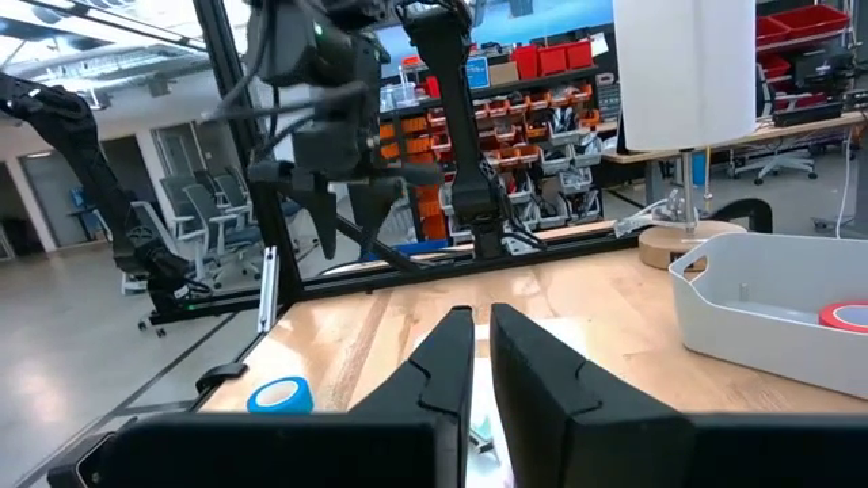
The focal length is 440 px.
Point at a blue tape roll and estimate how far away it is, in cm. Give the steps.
Position in the image: (281, 397)
Edge pixels: (251, 395), (311, 395)
Size in pixels = 311 − 251 = 60 px
Physical size ≈ 6.4 cm
Depth = focal length × physical size / size in pixels = 440 × 6.4 / 60 = 46.9 cm
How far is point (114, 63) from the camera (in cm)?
440.0
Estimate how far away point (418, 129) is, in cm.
289.1
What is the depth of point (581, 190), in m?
2.43
